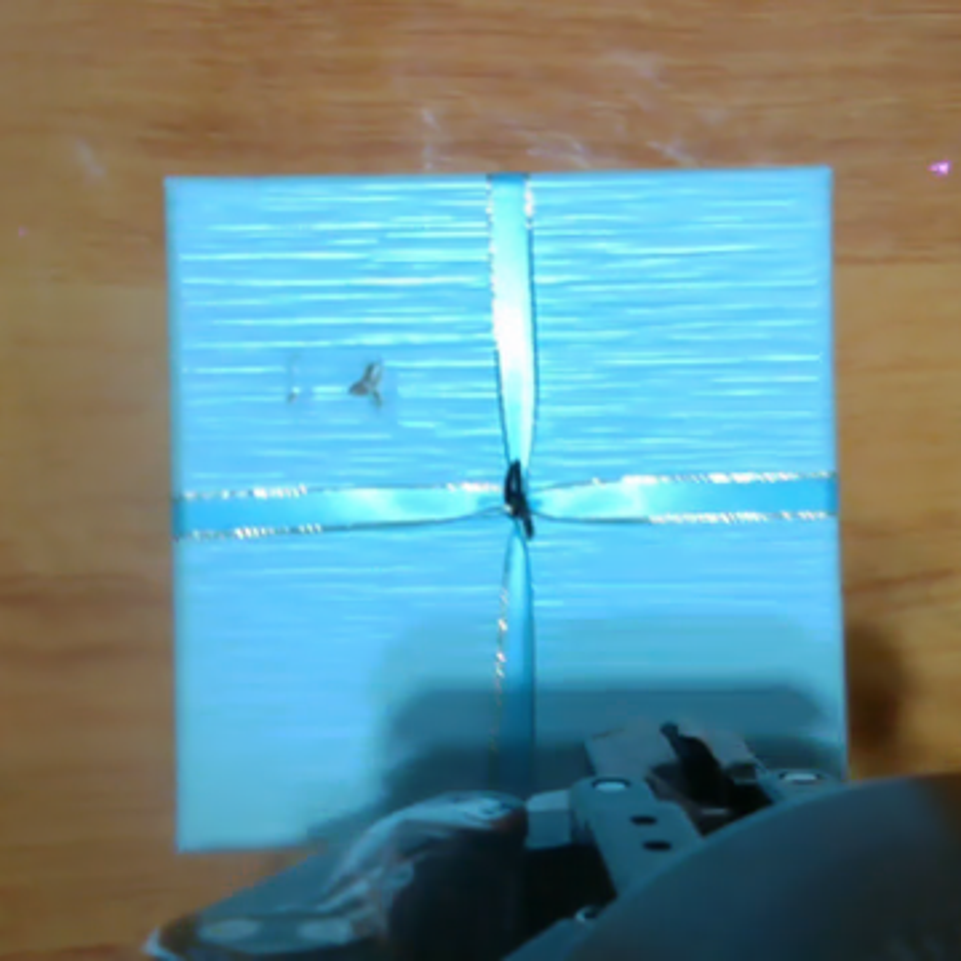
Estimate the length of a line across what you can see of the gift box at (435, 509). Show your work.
Actual size ≈ 14.8 cm
Endpoints: (174, 514), (836, 502)
Size in the image = √((836 − 174)² + (514 − 502)²) = 662 px
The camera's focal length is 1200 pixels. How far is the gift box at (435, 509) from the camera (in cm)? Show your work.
Distance = focal length × actual size ÷ size in the image = 1200 × 14.8 ÷ 662 = 26.8 cm
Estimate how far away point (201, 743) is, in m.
0.268
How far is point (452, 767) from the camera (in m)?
0.269
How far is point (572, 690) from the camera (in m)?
0.270
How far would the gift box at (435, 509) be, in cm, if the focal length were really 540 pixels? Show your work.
Distance = focal length × actual size ÷ size in the image = 540 × 14.8 ÷ 662 = 12.1 cm
